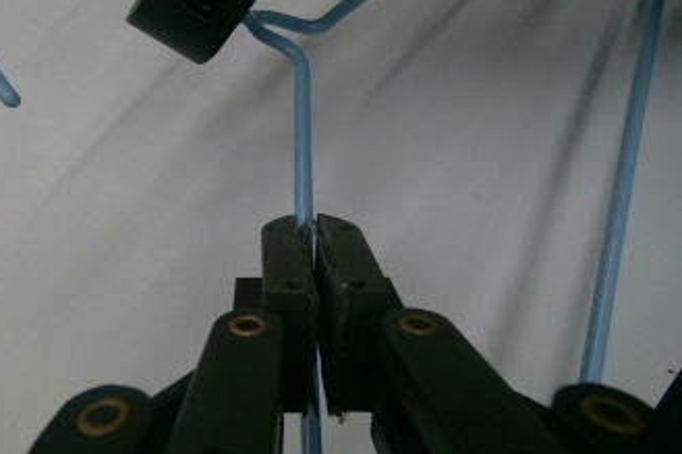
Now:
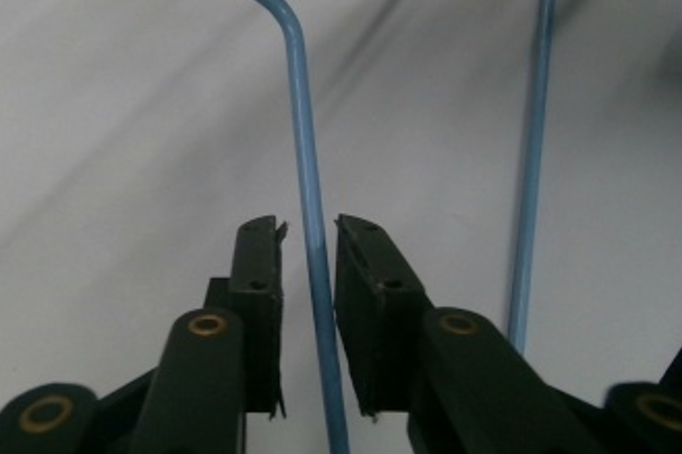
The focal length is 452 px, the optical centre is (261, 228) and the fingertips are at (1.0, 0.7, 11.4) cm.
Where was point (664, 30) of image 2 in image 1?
out of view
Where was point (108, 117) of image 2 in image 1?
[160, 134]
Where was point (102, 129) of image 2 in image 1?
[156, 145]
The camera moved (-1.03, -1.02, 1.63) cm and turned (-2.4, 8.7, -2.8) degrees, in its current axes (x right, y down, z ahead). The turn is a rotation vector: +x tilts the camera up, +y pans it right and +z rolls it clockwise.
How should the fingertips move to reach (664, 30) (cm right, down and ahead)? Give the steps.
In image 1: out of view, so can't triangulate
Depth by eye ~ 16.5 cm
Right of the camera = (x - centre x) * depth / focal length = (664 - 261) * 16.5 / 452 = 14.7 cm
Down from the camera = (y - centre y) * depth / focal length = (30 - 228) * 16.5 / 452 = -7.2 cm
Offset = (right, down, depth) - fingertips = (14.7, -7.2, 16.5) - (1.0, 0.7, 11.4) = (13.7, -7.9, 5.1) cm
If I closed now, would that point be between the fingertips? no
